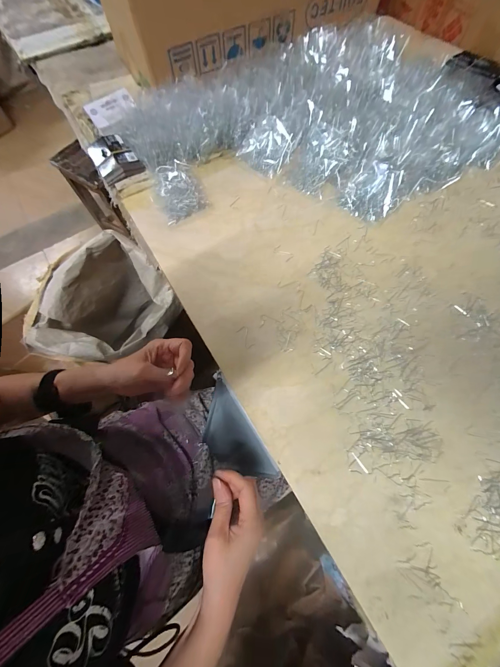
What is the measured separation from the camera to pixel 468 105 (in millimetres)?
486

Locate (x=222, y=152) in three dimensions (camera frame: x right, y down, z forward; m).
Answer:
(-0.055, -0.360, 0.531)

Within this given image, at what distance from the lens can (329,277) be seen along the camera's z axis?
0.42 metres

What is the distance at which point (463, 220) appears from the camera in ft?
1.50

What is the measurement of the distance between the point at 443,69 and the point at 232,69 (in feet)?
1.37

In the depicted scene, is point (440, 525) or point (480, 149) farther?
point (480, 149)

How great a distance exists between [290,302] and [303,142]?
1.081ft

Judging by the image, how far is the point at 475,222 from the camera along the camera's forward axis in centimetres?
45.6

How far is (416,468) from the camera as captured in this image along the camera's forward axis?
1.071ft

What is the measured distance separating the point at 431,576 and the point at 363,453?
133 mm

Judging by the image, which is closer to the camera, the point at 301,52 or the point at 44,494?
the point at 44,494

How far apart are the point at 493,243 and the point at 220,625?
2.125 feet

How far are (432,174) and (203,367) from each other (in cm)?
83.3

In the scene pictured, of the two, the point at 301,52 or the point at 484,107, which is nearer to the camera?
the point at 484,107

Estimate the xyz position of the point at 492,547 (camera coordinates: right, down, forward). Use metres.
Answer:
(0.268, 0.237, 0.296)

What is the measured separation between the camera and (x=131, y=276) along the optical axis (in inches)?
32.52

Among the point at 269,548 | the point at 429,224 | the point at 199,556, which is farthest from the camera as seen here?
the point at 269,548

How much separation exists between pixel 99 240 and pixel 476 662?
2.696 ft

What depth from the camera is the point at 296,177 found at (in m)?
0.50

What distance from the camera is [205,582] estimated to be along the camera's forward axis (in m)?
0.28

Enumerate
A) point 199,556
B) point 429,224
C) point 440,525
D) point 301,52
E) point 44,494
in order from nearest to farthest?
point 44,494 < point 440,525 < point 199,556 < point 429,224 < point 301,52

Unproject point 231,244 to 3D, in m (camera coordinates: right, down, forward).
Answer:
(-0.031, -0.151, 0.455)

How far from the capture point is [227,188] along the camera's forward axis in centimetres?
50.6
